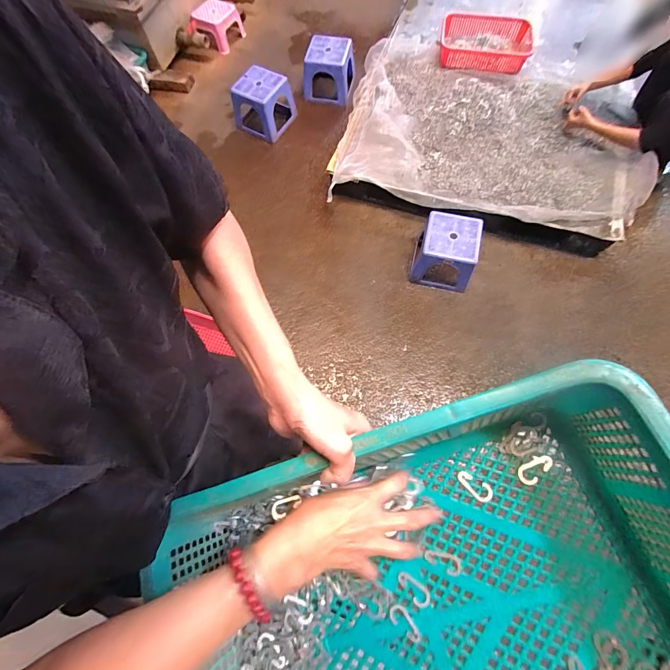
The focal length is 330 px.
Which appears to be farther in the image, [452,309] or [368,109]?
[368,109]

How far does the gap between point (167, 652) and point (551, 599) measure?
33.7 cm

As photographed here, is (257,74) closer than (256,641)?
No

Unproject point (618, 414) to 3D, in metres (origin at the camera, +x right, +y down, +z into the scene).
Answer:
(0.232, 0.065, 0.273)

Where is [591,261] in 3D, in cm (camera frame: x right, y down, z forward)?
(119.6, -34.2, 155.0)

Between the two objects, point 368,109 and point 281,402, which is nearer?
point 281,402

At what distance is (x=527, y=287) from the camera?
148.3 cm

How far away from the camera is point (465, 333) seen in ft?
4.59

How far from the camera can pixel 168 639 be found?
0.23 m

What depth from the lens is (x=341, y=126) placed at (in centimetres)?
181.6

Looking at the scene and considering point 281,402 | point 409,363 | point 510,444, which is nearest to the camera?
point 281,402

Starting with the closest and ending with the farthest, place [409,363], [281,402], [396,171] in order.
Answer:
[281,402] < [409,363] < [396,171]

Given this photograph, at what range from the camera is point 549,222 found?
57.68 inches

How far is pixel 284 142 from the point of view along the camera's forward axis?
1881 mm

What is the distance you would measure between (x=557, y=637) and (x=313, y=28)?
9.795ft

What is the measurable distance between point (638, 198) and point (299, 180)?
1.61 metres

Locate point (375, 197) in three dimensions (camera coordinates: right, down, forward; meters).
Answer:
(0.197, -0.663, 1.604)

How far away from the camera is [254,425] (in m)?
0.45

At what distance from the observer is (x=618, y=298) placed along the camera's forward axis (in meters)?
1.48

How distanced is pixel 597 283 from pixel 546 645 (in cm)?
165.4

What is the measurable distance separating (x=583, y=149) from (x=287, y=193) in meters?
1.46

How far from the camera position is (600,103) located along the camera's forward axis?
5.467 feet

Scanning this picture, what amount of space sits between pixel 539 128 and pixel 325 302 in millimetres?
1394
